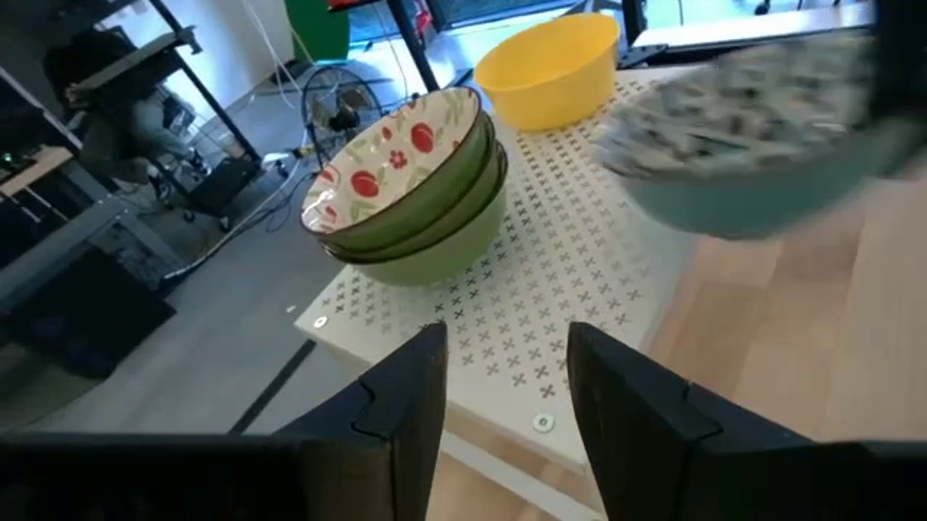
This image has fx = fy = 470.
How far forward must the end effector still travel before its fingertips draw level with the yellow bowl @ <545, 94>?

Looks like 272 mm.

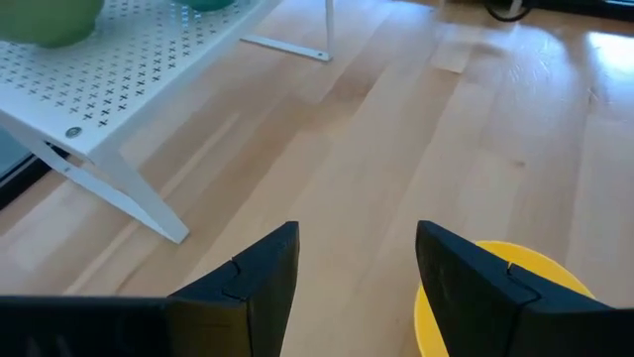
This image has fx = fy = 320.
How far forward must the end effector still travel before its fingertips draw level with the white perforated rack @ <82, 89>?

Looks like 138 mm.

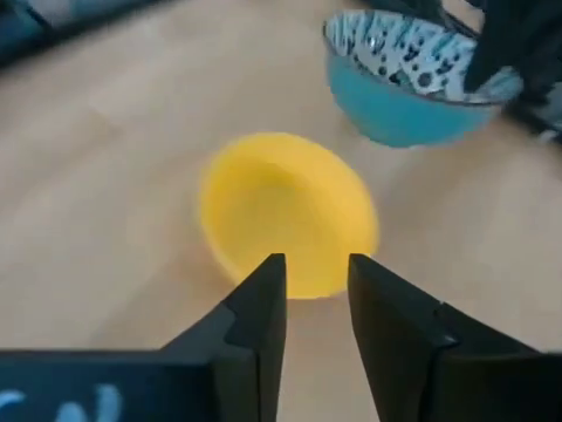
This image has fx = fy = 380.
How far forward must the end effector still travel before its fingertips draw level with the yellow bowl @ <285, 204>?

Looks like 205 mm.

